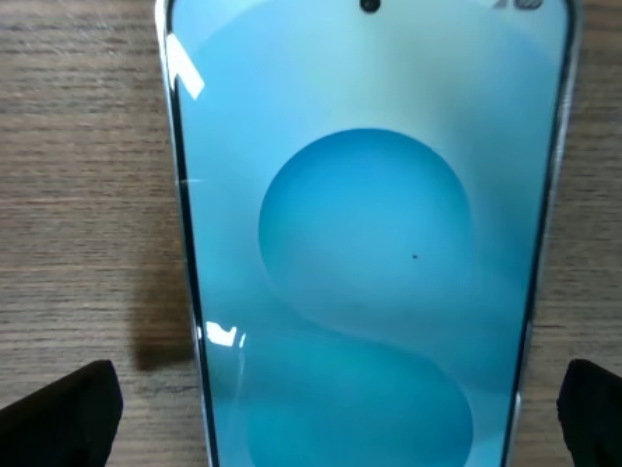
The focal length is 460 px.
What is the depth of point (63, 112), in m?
0.09
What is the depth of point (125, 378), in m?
0.11
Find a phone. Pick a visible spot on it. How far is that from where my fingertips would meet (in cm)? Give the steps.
Where the fingertips would meet: pixel (338, 385), depth ≈ 9.5 cm
Phone: pixel (368, 90), depth ≈ 8.4 cm
Ahead = object depth - fingertip depth = 8.4 - 9.5 = -1.1 cm
Right of the fingertips ≈ 0.6 cm
Down from the fingertips ≈ -5.9 cm
Distance = √(ahead² + right² + down²) = √((-1.1)² + 0.6² + (-5.9)²) = 6.0 cm
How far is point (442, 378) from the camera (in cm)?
10.5
